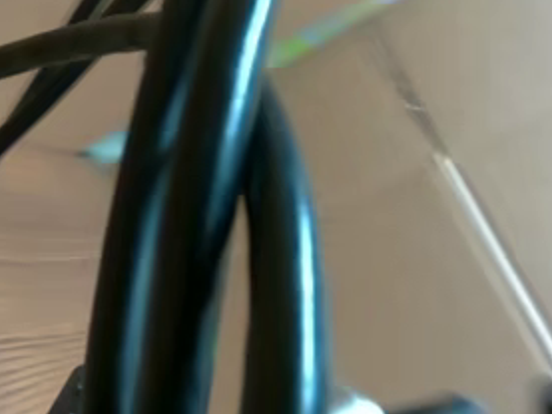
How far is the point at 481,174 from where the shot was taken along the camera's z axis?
0.846 metres

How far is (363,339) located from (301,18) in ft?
1.354

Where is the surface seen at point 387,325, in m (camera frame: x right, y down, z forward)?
(0.132, 0.146, 0.858)

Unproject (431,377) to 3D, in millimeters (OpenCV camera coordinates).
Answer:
(178, 202, 841)

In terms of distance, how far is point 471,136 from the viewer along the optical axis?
0.853 meters

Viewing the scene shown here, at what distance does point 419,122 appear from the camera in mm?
870

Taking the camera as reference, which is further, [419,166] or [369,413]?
[419,166]

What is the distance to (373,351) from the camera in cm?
86.0

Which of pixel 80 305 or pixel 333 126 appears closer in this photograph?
pixel 80 305

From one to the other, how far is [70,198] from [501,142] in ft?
1.783

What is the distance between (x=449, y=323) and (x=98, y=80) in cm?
51.2

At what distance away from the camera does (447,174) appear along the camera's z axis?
856 mm

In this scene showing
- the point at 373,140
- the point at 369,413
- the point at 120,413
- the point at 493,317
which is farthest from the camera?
the point at 373,140

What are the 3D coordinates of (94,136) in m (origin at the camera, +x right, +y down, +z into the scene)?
(-0.261, -0.102, 0.904)

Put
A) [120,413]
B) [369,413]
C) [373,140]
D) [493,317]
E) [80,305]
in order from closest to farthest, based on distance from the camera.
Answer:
1. [120,413]
2. [369,413]
3. [80,305]
4. [493,317]
5. [373,140]

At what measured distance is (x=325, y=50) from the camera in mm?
912

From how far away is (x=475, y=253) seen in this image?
840mm

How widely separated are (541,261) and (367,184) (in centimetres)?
21.1

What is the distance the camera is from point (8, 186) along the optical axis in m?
0.726

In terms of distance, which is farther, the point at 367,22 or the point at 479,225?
the point at 367,22

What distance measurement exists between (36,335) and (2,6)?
0.338 m

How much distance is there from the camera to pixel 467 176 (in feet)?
2.786

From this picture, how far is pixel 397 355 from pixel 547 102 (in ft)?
1.143
